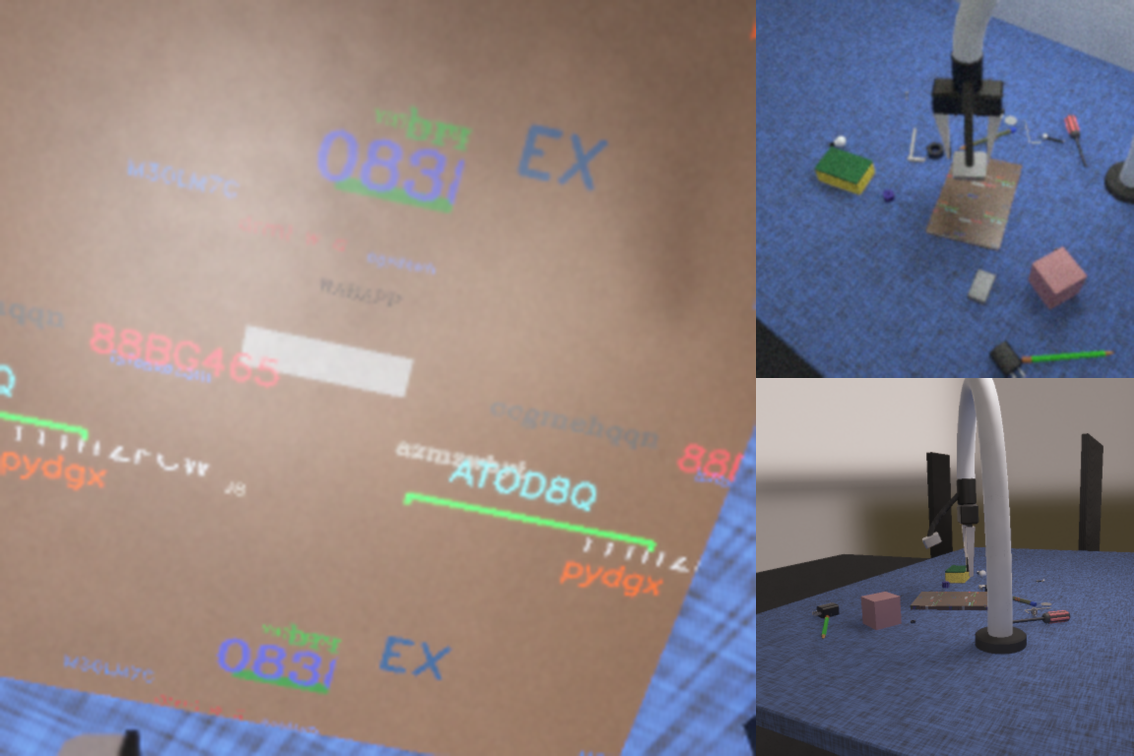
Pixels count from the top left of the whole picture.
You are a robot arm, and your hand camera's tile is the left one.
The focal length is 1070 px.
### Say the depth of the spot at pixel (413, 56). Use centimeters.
approximately 12.9 cm

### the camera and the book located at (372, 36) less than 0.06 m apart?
no

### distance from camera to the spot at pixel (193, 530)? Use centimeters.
approximately 16.6 cm

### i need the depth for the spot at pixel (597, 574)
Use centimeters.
approximately 16.7 cm

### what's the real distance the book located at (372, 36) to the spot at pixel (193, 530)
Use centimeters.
approximately 7.9 cm

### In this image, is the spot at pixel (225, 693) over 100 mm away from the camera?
yes

